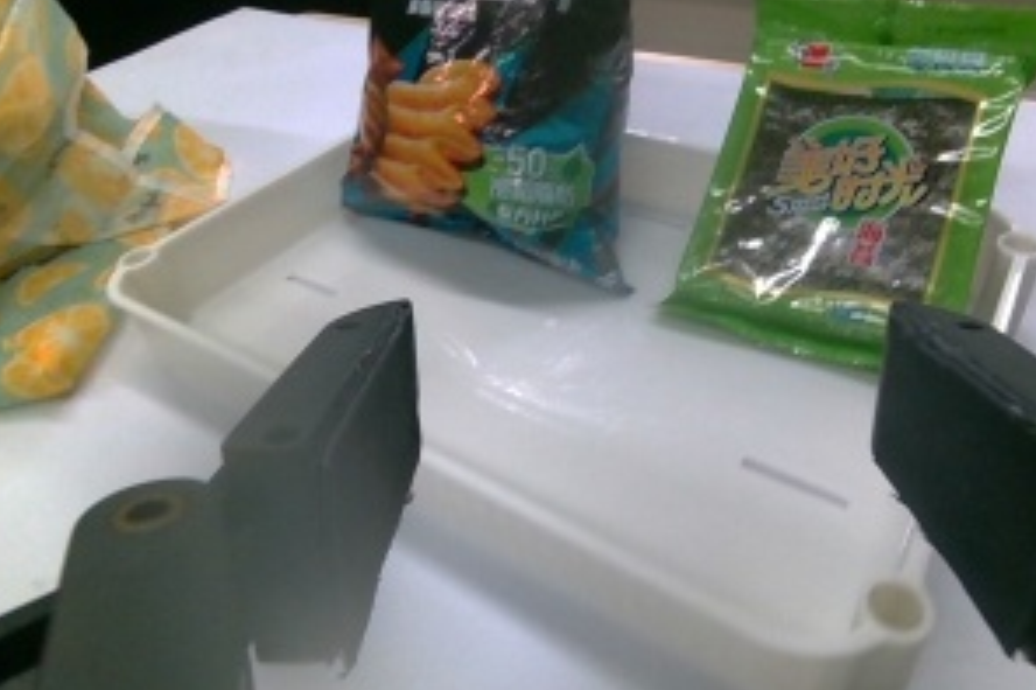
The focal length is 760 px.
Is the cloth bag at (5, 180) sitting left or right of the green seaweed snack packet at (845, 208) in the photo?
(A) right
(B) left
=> B
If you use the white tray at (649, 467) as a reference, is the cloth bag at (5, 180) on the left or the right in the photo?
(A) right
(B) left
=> B
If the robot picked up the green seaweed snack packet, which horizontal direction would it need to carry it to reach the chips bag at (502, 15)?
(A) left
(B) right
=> A
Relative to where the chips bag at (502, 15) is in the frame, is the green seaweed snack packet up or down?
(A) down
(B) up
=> A
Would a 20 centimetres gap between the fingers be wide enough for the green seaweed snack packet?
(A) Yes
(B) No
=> A
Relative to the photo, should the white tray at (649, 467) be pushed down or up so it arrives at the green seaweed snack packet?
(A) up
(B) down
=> A
